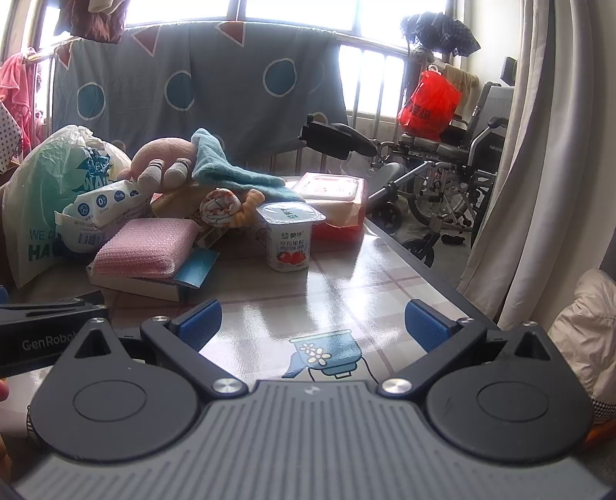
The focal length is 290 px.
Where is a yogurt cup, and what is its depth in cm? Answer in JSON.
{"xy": [289, 221], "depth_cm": 29.7}
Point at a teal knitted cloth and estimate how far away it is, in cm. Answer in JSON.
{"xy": [212, 169], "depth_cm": 31.8}
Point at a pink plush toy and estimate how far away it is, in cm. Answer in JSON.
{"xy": [161, 167], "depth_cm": 31.8}
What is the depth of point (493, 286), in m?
0.840
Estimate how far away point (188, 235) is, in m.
0.280
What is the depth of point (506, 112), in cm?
110.9
